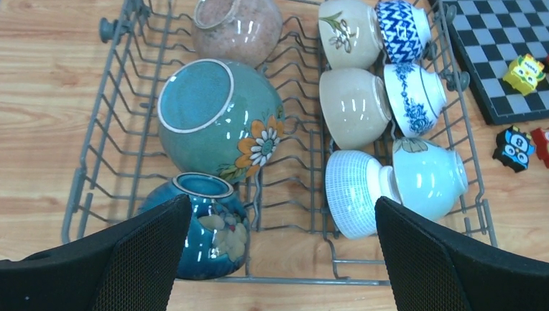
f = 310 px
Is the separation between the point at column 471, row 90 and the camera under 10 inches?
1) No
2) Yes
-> 1) No
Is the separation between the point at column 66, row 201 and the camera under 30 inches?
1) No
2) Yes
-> 2) Yes
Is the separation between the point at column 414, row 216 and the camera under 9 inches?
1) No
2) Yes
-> 2) Yes
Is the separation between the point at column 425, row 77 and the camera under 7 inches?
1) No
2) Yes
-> 1) No
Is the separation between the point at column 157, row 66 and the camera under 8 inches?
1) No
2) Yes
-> 1) No
